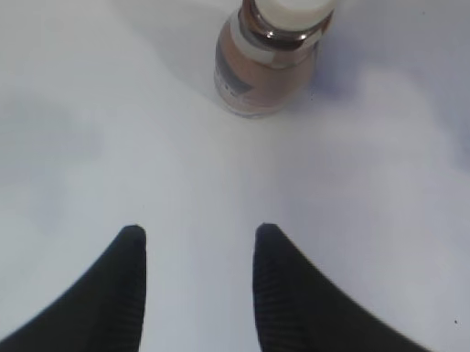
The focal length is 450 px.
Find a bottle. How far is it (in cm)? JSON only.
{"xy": [267, 48], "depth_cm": 19.8}
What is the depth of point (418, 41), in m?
0.324
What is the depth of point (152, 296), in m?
0.312
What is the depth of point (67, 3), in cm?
33.8
